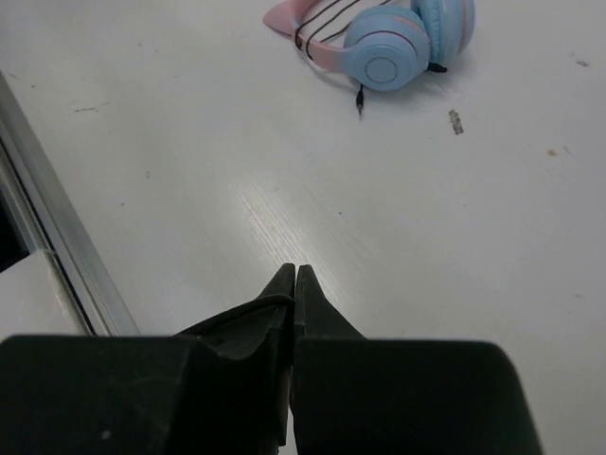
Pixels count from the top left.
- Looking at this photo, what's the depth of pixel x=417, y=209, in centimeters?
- That's 36.5 centimeters.
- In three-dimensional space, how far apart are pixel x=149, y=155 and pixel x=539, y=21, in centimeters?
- Approximately 48.1 centimeters.
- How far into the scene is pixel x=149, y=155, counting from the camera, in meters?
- That's 0.405 meters.
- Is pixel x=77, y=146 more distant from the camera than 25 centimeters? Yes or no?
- Yes.
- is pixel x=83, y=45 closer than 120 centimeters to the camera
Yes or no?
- Yes.
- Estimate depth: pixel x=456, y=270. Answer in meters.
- 0.342 meters, roughly.
